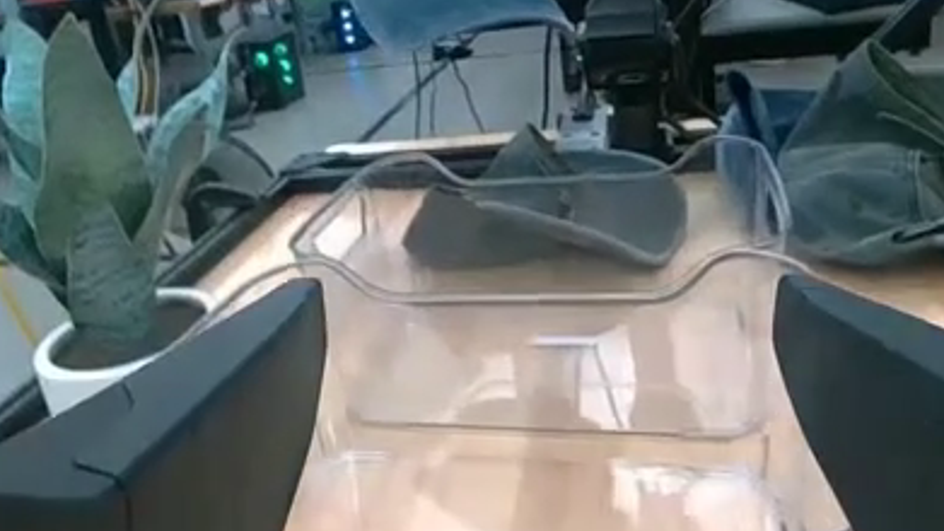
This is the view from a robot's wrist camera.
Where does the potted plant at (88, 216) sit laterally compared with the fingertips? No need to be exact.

7 inches to the left.

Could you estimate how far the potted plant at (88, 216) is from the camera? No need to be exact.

14 inches.

